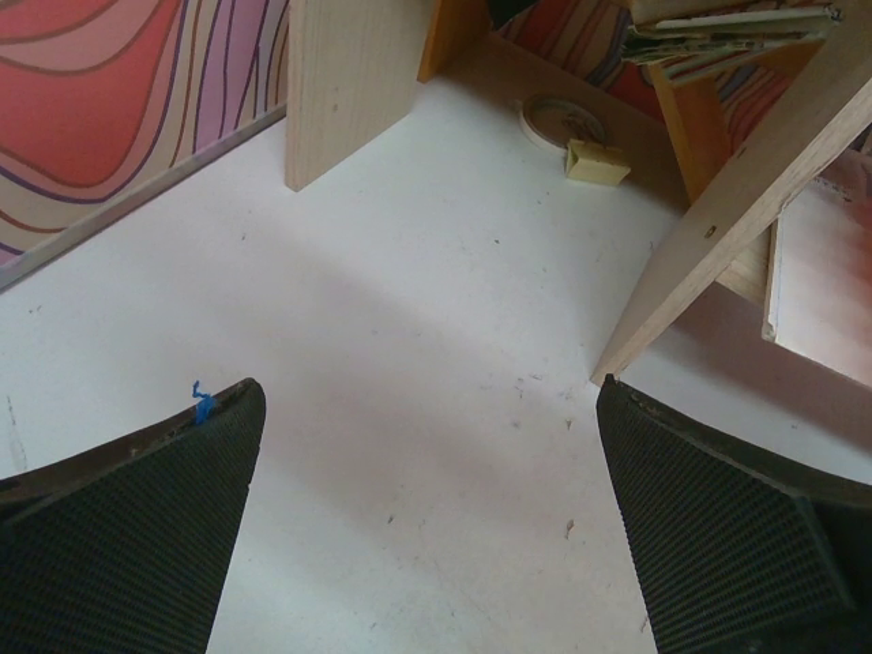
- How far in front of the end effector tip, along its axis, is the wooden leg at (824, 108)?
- Approx. 12.3 centimetres.
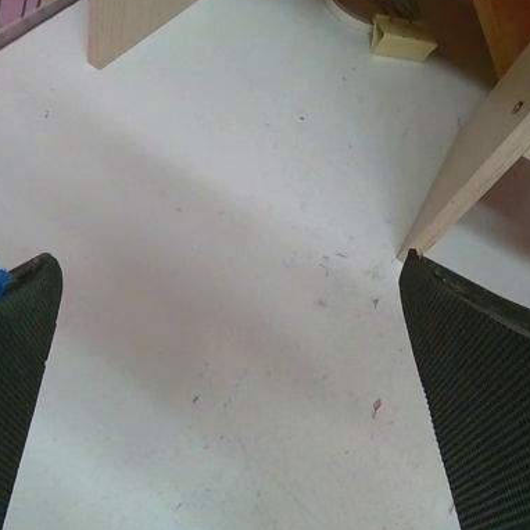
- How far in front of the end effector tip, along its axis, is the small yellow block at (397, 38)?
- Approx. 31.9 centimetres.
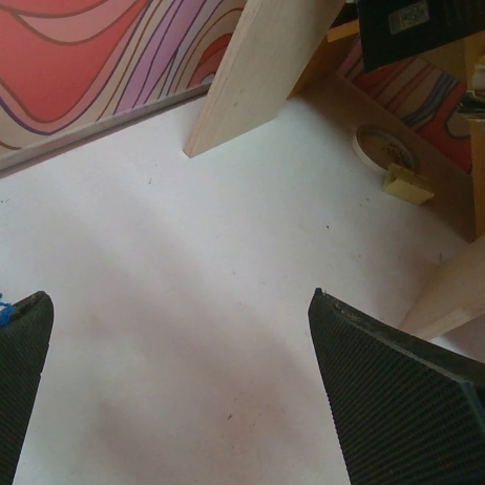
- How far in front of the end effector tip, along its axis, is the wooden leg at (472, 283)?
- Approx. 9.3 centimetres.
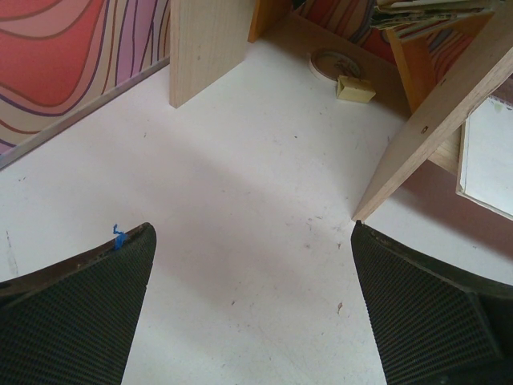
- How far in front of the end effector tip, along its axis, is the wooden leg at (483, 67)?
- Approx. 11.9 centimetres.
